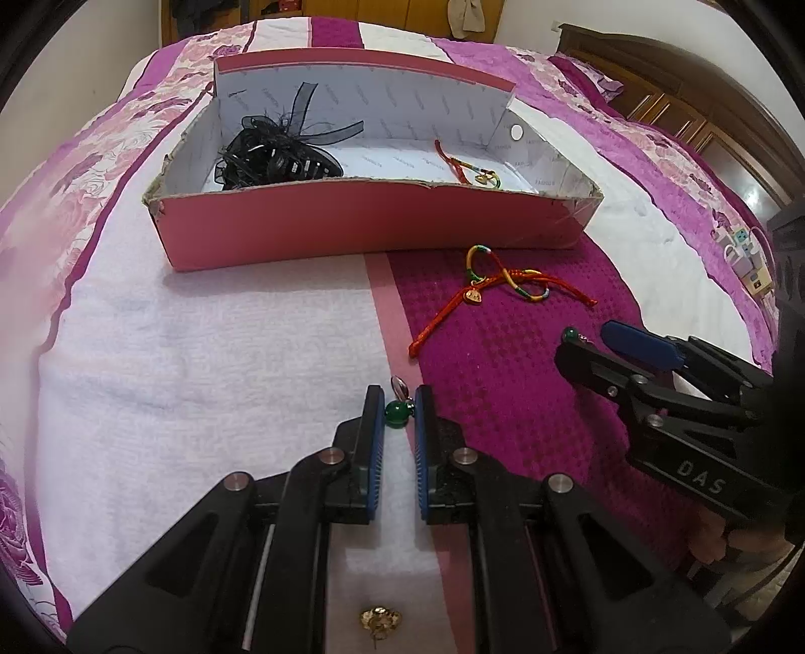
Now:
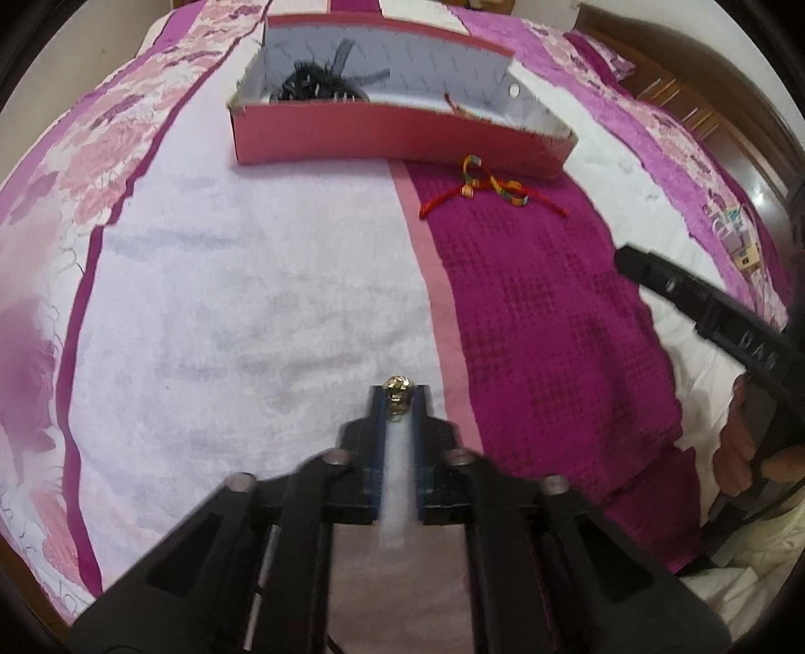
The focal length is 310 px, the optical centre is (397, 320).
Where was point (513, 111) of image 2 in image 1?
[517, 158]
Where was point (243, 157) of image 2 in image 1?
[178, 264]
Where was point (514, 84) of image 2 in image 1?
[517, 125]
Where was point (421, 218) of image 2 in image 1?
[411, 358]
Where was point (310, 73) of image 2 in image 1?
[262, 134]
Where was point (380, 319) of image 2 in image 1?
hidden
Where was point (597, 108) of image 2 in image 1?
[595, 138]
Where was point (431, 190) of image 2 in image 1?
[423, 300]
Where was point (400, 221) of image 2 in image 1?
[382, 368]
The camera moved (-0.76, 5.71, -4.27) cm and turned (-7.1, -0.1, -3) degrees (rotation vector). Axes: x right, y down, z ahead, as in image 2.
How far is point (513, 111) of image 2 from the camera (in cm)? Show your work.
In image 1: (517, 158)
Lens distortion: too large to triangulate
Estimated depth ≈ 27.3 cm
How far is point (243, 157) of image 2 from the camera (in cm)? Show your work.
In image 1: (178, 264)
Lens distortion: too large to triangulate
Estimated depth ≈ 16.3 cm
